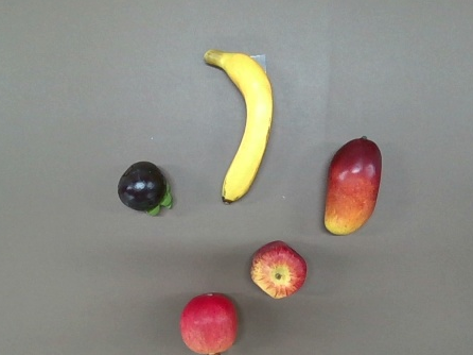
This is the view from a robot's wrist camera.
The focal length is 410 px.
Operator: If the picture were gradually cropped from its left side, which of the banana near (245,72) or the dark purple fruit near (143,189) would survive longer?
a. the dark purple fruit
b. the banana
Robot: b.
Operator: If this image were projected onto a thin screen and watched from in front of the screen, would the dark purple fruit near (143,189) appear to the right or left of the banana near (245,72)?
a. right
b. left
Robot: b.
